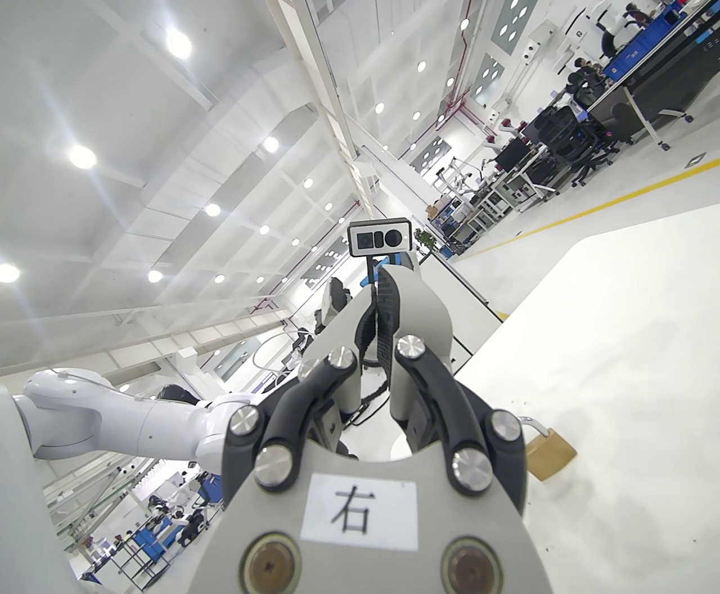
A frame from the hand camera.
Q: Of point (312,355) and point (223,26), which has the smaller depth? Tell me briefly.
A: Point (312,355), it seems.
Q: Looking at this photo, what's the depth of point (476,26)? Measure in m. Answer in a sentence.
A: I'd say 4.84 metres.
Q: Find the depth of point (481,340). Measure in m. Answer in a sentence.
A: That's 2.11 metres.
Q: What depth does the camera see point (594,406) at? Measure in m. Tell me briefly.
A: 0.26 metres from the camera.
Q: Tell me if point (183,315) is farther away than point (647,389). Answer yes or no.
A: yes
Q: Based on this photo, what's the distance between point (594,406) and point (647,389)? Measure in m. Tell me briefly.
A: Straight line: 0.05 metres.
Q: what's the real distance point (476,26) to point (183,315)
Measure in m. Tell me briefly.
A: Straight line: 7.79 metres.
